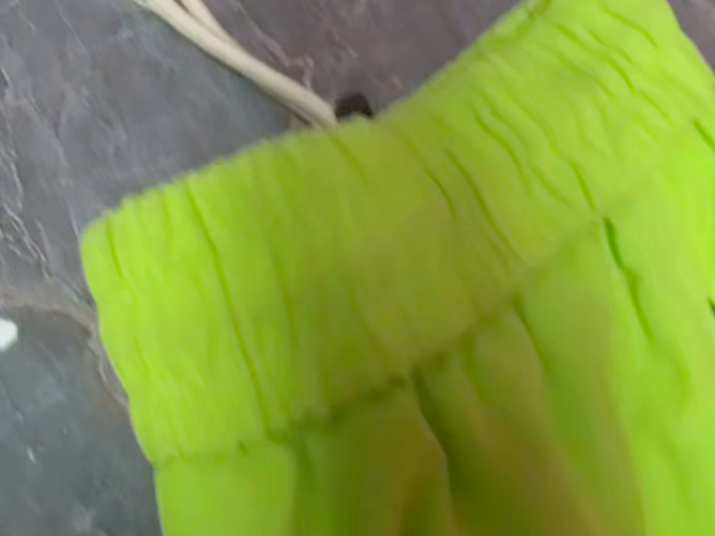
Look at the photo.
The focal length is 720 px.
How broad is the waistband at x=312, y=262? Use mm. 45
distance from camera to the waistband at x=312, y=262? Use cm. 13.2
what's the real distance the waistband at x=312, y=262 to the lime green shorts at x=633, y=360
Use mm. 98
